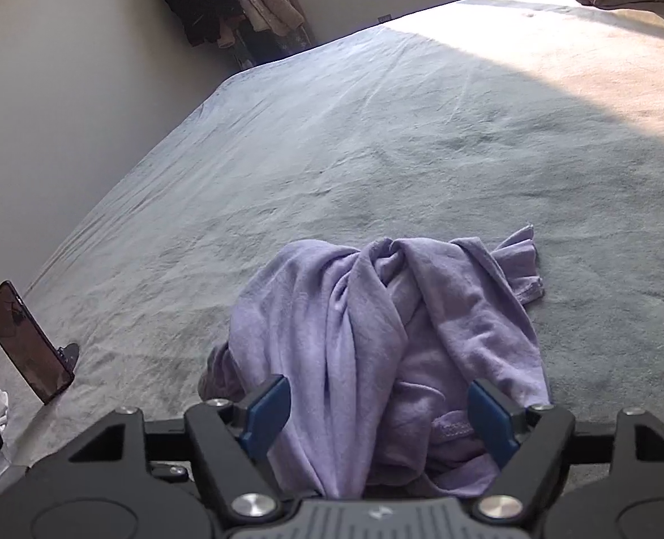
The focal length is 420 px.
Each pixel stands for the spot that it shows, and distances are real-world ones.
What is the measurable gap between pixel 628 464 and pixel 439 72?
2.279 feet

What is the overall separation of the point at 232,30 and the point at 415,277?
256.6 cm

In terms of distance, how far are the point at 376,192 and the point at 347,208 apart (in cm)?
3.5

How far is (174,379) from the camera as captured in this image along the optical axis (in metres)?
0.356

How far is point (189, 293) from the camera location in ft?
1.490

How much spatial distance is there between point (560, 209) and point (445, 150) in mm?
174

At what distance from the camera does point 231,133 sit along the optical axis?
0.955 m

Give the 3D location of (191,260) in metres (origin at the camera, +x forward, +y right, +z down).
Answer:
(0.519, -0.180, -0.012)

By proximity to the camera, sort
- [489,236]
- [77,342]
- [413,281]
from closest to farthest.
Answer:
[413,281]
[489,236]
[77,342]

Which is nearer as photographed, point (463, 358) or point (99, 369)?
point (463, 358)

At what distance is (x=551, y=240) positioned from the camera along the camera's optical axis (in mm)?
266

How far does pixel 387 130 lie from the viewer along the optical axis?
52.6 cm

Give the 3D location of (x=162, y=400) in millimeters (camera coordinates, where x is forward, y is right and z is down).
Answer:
(344, -154, 114)

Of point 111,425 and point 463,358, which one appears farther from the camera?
point 463,358

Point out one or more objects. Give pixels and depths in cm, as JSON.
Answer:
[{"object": "stand", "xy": [68, 354], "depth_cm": 52.4}]

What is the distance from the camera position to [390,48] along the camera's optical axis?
2.981ft

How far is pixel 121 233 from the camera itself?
80.7 centimetres

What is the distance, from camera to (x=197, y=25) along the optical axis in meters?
2.115
